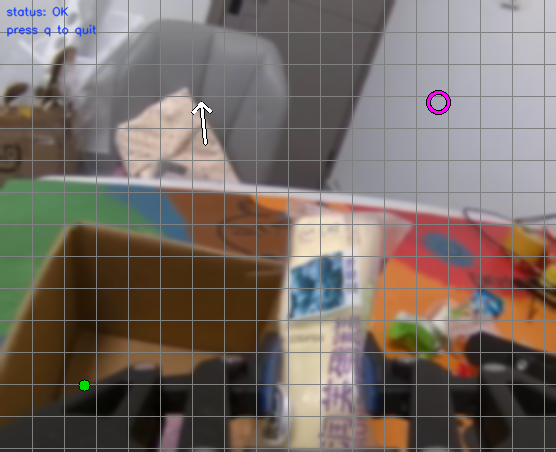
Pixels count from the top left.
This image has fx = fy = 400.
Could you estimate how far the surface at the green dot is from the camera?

0.248 meters

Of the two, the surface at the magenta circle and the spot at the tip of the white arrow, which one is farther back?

The surface at the magenta circle

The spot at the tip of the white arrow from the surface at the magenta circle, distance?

0.964 meters

